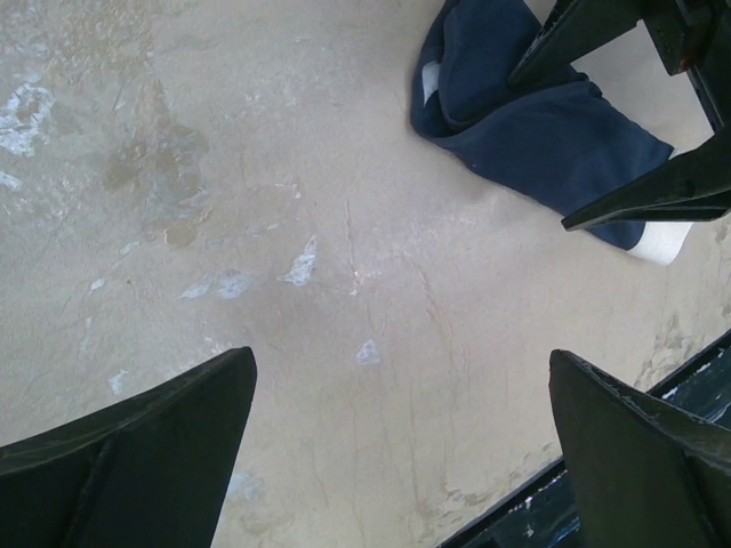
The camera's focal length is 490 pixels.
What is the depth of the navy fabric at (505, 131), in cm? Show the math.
Real span ≈ 8.4 cm
Endpoints: (470, 168), (570, 67)
Span in the image = √((570 - 470)² + (168 - 67)²) = 142 px
Depth = focal length · real span / span in the image = 490 · 8.4 / 142 = 29.0 cm
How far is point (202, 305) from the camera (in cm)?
25.6
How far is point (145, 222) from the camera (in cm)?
23.4
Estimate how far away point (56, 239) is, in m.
0.22
